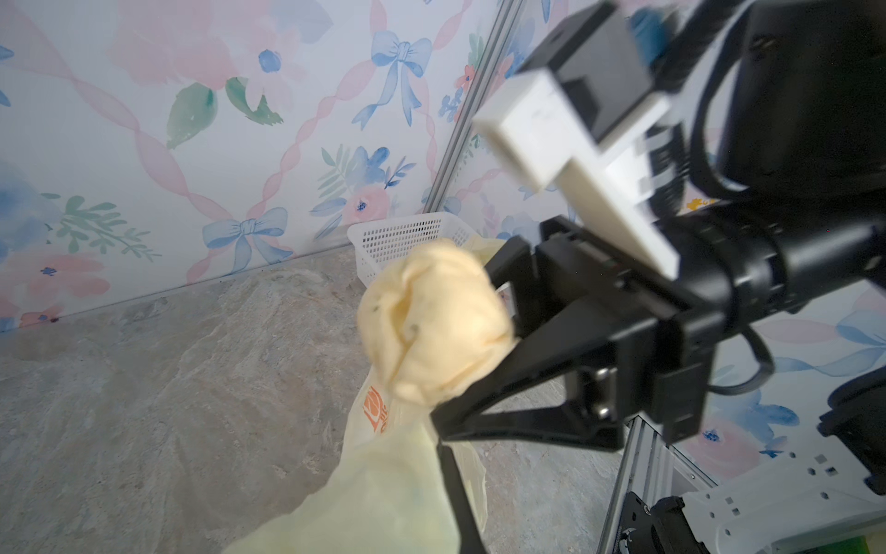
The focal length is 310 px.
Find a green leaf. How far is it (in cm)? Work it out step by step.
Position in the image: (195, 106)
Opposite edges: (181, 143), (204, 85)
Apparent span = √((204 − 181)² + (143 − 85)²) = 62 px
Real span ≈ 7.8 cm
Distance = focal length × real span / apparent span = 310 × 7.8 / 62 = 39.0 cm
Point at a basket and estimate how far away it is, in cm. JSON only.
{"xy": [383, 239], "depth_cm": 69.1}
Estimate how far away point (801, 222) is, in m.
0.126
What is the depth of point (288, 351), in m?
0.504
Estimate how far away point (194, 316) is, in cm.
48.5
